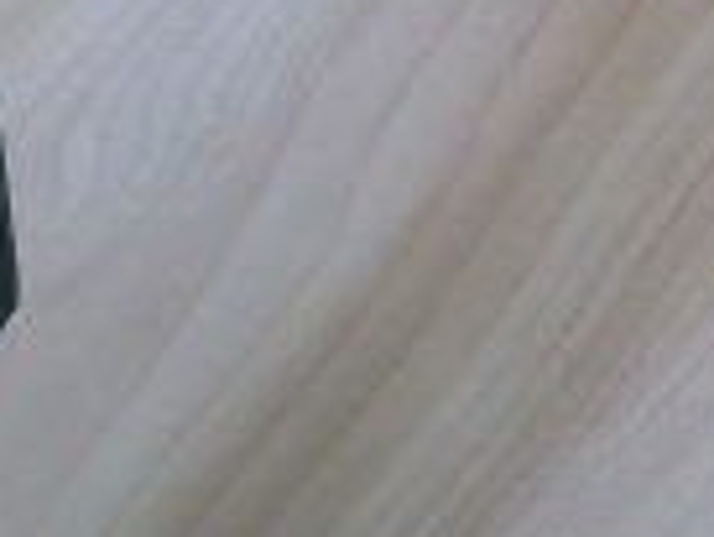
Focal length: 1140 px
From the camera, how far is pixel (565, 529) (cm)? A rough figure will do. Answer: 20 centimetres
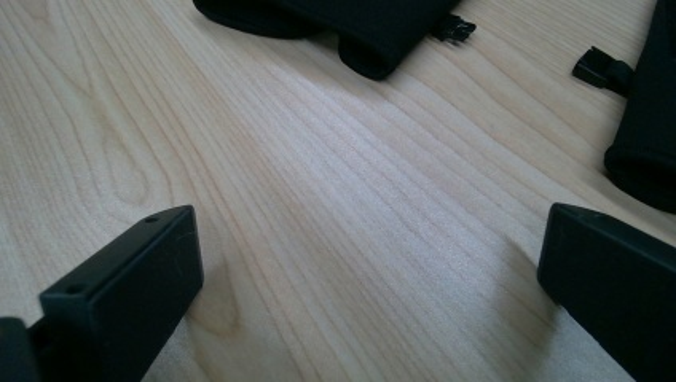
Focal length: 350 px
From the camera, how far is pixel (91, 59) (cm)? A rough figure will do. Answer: 14 centimetres
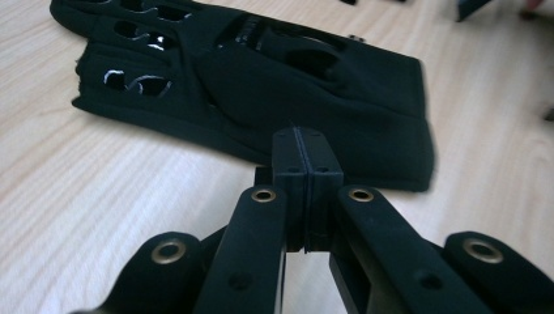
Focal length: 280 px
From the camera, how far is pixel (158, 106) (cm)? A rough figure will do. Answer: 14 centimetres
